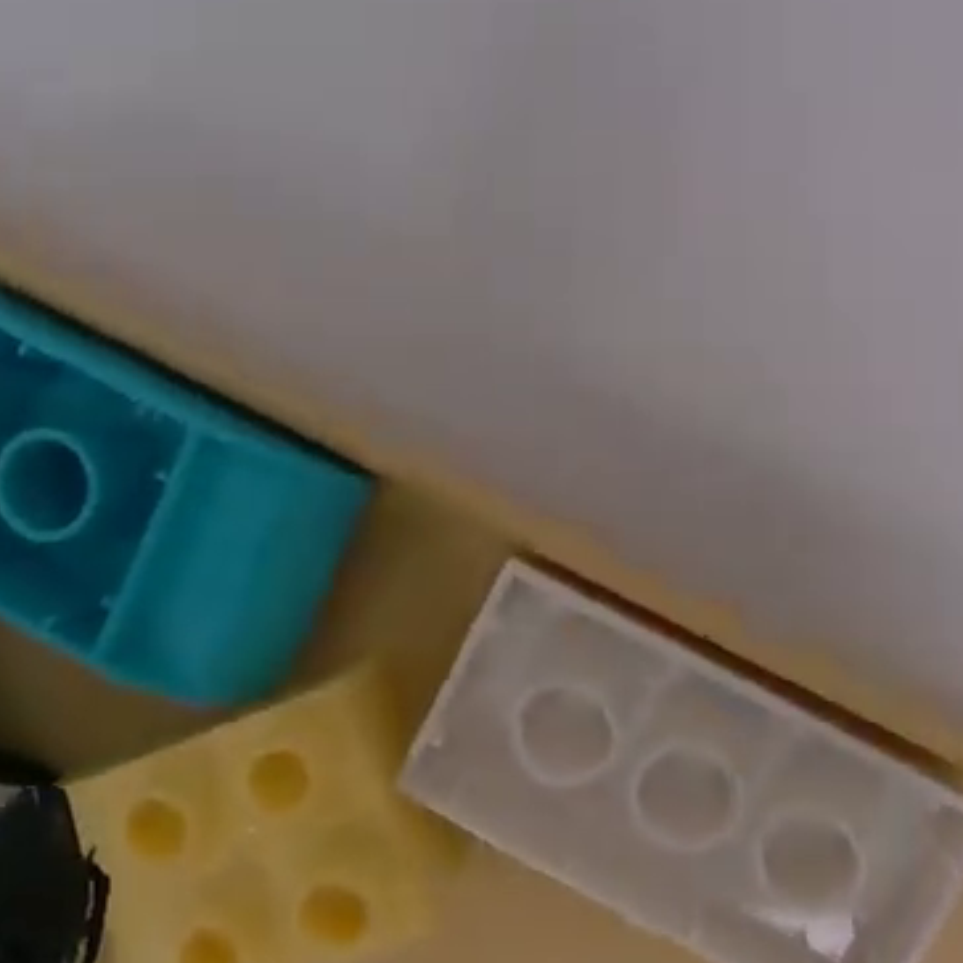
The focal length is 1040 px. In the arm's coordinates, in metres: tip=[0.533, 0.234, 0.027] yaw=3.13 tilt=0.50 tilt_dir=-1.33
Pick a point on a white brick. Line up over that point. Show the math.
White brick: at (694, 795)
Going straight down, the gripper lands at: (594, 770)
Offset right in the picture ~ 0.012 m
Offset up in the picture ~ -0.003 m
Picture right, in the arm's axes = (cos(yaw), sin(yaw)) = (cos(3.13), sin(3.13)) = (-1.000, 0.012)
Picture up, in the arm's axes = (-sin(yaw), cos(yaw)) = (-0.012, -1.000)
Move = offset right * picture right + offset up * picture up = 0.012 * (-1.000, 0.012) + (-0.003) * (-0.012, -1.000) = (-0.012, 0.003) m
Goal = tip + move = (0.533, 0.234) + (-0.012, 0.003) = (0.521, 0.237) m
Distance to move = sqrt((-0.012)**2 + 0.003**2) = 0.012 m
Lined up to begin with (within 0.02 m)? 0.012 < 0.02, so yes
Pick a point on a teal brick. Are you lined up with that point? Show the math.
Teal brick: at (99, 498)
Going straight down, the gripper lands at: (594, 770)
Offset right in the picture ~ -0.055 m
Offset up in the picture ~ 0.032 m
Picture right, in the arm's axes = (cos(yaw), sin(yaw)) = (cos(3.13), sin(3.13)) = (-1.000, 0.012)
Picture up, in the arm's axes = (-sin(yaw), cos(yaw)) = (-0.012, -1.000)
Move = offset right * picture right + offset up * picture up = -0.055 * (-1.000, 0.012) + 0.032 * (-0.012, -1.000) = (0.055, -0.033) m
Goal = tip + move = (0.533, 0.234) + (0.055, -0.033) = (0.588, 0.201) m
Distance to move = sqrt(0.055**2 + (-0.033)**2) = 0.064 m
Lined up (within 0.02 m)? 0.064 >= 0.02, so no
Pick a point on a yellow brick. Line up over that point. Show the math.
Yellow brick: at (247, 845)
Going straight down, the gripper lands at: (594, 770)
Offset right in the picture ~ -0.039 m
Offset up in the picture ~ -0.008 m
Picture right, in the arm's axes = (cos(yaw), sin(yaw)) = (cos(3.13), sin(3.13)) = (-1.000, 0.012)
Picture up, in the arm's axes = (-sin(yaw), cos(yaw)) = (-0.012, -1.000)
Move = offset right * picture right + offset up * picture up = -0.039 * (-1.000, 0.012) + (-0.008) * (-0.012, -1.000) = (0.039, 0.008) m
Goal = tip + move = (0.533, 0.234) + (0.039, 0.008) = (0.572, 0.242) m
Distance to move = sqrt(0.039**2 + 0.008**2) = 0.040 m
Lined up to begin with (within 0.02 m)? 0.040 >= 0.02, so no
